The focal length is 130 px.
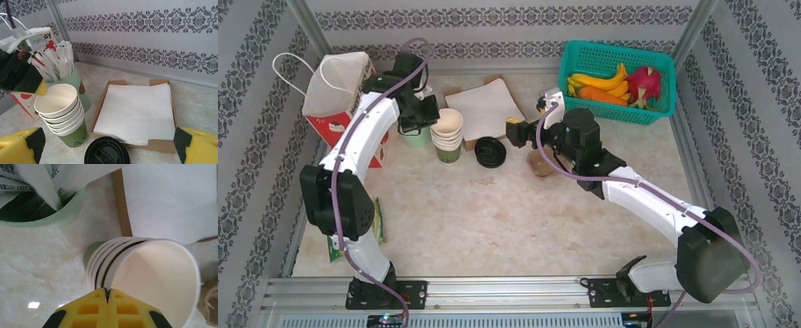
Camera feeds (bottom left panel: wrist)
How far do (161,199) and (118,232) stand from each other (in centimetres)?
9.9

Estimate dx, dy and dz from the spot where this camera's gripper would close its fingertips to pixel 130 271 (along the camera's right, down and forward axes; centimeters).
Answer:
(3.4, 0.0, 10.1)

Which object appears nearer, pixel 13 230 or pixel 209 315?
pixel 13 230

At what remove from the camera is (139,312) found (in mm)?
64

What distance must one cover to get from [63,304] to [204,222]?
0.328 meters

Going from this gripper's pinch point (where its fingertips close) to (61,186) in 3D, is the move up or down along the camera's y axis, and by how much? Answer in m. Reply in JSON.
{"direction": "up", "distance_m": 0.078}

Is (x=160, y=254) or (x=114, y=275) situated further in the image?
(x=160, y=254)

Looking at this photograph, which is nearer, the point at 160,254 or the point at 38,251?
the point at 160,254

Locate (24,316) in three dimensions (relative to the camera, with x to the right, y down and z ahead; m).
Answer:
(-0.157, 0.132, 0.253)

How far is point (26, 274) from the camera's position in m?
0.245

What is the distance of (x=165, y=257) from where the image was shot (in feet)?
0.441

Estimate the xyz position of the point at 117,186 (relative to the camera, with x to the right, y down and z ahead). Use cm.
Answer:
(2.0, -10.5, 23.3)

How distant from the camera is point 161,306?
0.138 metres

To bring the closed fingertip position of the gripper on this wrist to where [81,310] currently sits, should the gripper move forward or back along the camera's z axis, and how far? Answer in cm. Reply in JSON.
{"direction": "back", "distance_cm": 2.2}

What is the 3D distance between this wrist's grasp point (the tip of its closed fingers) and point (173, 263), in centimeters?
7.7

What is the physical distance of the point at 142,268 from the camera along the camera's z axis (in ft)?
0.581

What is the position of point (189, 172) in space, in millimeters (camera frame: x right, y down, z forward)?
(157, -142, 252)

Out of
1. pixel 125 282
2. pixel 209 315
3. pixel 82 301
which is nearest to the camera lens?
pixel 82 301

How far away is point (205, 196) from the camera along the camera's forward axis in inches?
10.41

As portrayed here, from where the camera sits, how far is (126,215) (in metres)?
0.222

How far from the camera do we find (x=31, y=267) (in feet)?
0.806

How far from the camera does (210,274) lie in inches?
13.46

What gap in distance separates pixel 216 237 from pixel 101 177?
0.834ft

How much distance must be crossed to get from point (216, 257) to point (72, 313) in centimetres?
40.5

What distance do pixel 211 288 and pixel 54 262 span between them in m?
0.335

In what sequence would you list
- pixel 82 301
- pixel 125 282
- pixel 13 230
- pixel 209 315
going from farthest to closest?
pixel 209 315 → pixel 13 230 → pixel 125 282 → pixel 82 301

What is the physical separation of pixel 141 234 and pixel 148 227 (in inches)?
0.78
